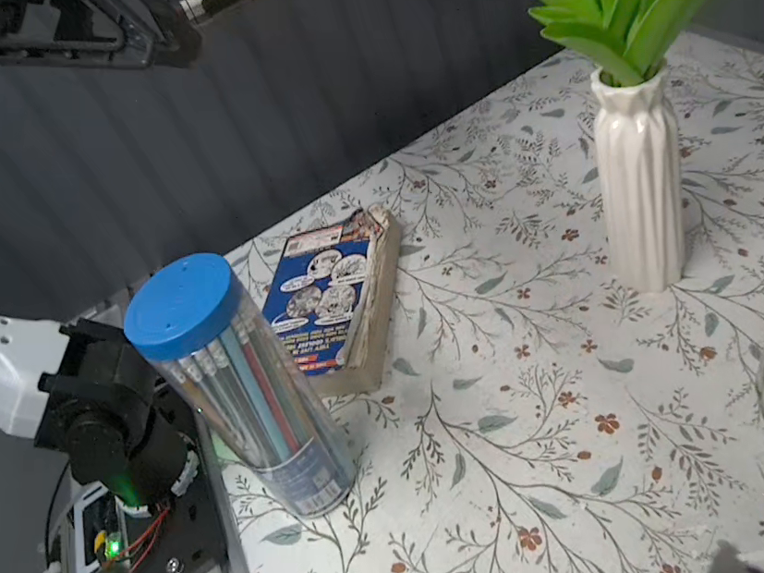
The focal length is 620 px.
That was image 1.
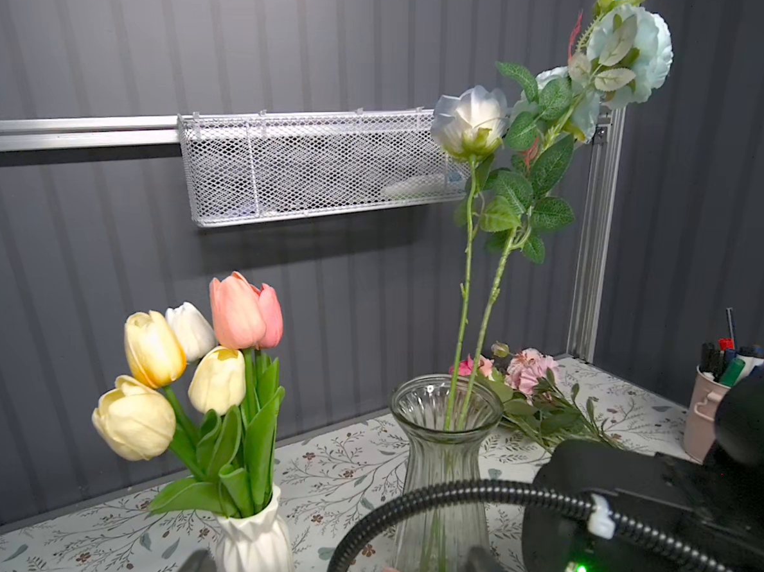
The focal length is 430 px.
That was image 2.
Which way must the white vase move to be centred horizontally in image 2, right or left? right
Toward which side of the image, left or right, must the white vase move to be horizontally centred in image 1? left
